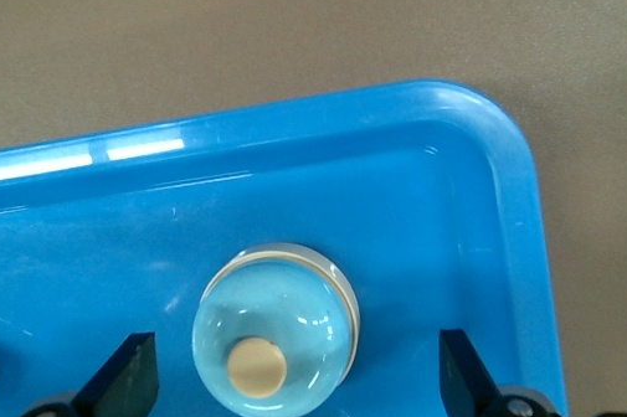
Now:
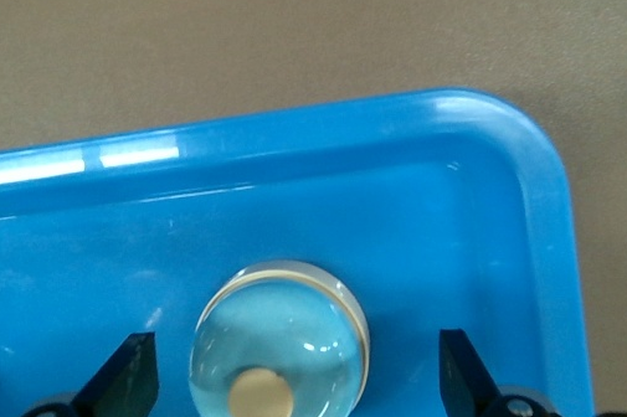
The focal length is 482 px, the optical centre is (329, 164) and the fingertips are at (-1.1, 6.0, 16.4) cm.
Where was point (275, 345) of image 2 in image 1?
[270, 318]
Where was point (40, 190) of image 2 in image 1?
[51, 182]
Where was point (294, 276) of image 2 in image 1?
[289, 256]
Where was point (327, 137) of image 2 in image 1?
[315, 126]
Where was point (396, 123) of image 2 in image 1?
[377, 112]
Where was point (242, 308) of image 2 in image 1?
[240, 285]
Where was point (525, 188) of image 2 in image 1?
[495, 170]
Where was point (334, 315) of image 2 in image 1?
[326, 292]
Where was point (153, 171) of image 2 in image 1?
[154, 162]
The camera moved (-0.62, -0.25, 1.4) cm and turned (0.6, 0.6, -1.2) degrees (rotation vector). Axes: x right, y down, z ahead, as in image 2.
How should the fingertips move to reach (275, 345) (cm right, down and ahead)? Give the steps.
Same point in image 1: (270, 318)
Lens distortion: small
Corrected for the turn = (270, 318) rotated by (-0.6, -0.6, 1.2) degrees = (261, 322)
Disparity in y = 322 − 345 = -23 px
Pixels from centre = 322 − 164 = 158 px
Depth = (focal length × move down − pixels from centre × move ahead) / disparity = (482 × (-0.25) − 158 × 1.4) / (-23) = (-120.5 − 221.2) / (-23) = -341.7 / (-23) = 14.9 cm
Right of the camera = (x − centre x) × depth / focal length = (275 − 329) × 14.9 / 482 = -1.7 cm
Down from the camera = (y − centre y) × depth / focal length = (345 − 164) × 14.9 / 482 = 5.6 cm
From the fingertips = (right, down, depth) − fingertips = (-1.7, 5.6, 14.9) − (-1.1, 6.0, 16.4) = (-0.6, -0.4, -1.5) cm
Between the fingers? yes
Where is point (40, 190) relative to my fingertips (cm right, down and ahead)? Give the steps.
Same point in image 1: (51, 182)
Lens distortion: small
Corrected for the turn = (51, 182) rotated by (-0.6, -0.6, 1.2) degrees = (44, 181)
Disparity in y = 181 − 190 = -9 px, too small to triangulate
Depth by eye ≈ 16.3 cm
Right of the camera = (x − centre x) × depth / focal length = (40 − 329) × 16.3 / 482 = -9.8 cm
Down from the camera = (y − centre y) × depth / focal length = (190 − 164) × 16.3 / 482 = 0.9 cm
From the fingertips = (right, down, depth) − fingertips = (-9.8, 0.9, 16.3) − (-1.1, 6.0, 16.4) = (-8.7, -5.1, -0.1) cm
Between the fingers? no
